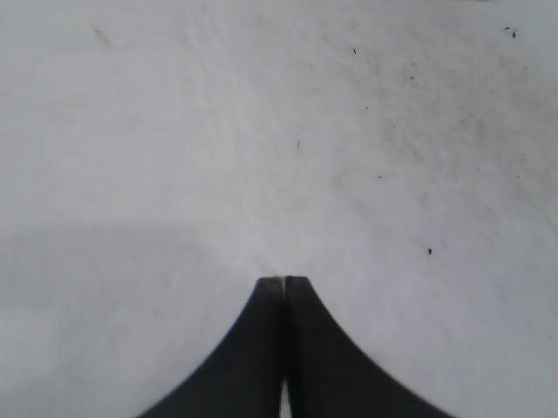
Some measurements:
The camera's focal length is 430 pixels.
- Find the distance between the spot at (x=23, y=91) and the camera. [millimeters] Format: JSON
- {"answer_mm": 190}
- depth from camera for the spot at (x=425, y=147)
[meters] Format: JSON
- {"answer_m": 0.265}
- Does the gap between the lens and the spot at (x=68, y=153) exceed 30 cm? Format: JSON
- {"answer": false}
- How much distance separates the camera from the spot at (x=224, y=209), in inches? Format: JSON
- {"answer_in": 7.7}
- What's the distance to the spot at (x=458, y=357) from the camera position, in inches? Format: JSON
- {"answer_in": 7.7}
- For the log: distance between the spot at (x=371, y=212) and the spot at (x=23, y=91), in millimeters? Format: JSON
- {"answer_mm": 172}
